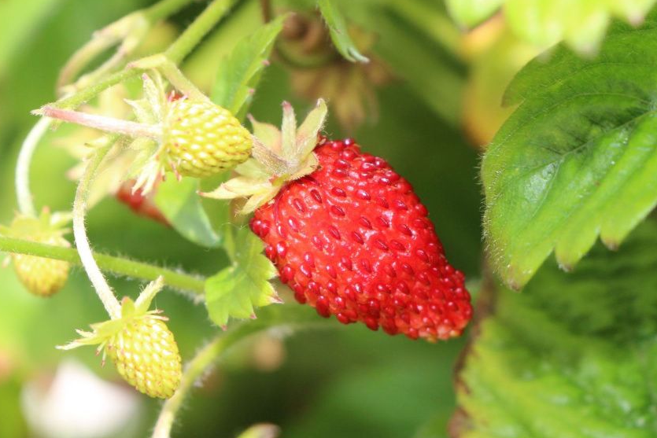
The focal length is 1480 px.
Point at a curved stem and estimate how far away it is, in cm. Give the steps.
Pixel: (83, 230)
Endpoints: (95, 150), (109, 317)
Apparent size = √((109 − 95)² + (317 − 150)²) = 168 px
Real size ≈ 1.2 cm
Distance = focal length × real size ÷ apparent size = 1480 × 1.2 ÷ 168 = 10.6 cm
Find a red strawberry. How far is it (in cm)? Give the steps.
Pixel: (354, 237)
Endpoints: (255, 148), (460, 332)
Apparent size = √((460 − 255)² + (332 − 148)²) = 275 px
Real size ≈ 2.0 cm
Distance = focal length × real size ÷ apparent size = 1480 × 2.0 ÷ 275 = 10.8 cm
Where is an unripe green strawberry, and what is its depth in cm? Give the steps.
Pixel: (171, 134)
Endpoints: (35, 112), (252, 145)
Apparent size = √((252 − 35)² + (145 − 112)²) = 219 px
Real size ≈ 1.5 cm
Distance = focal length × real size ÷ apparent size = 1480 × 1.5 ÷ 219 = 10.1 cm
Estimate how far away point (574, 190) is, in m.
0.101
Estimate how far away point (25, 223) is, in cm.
11.2
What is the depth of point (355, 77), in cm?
14.1
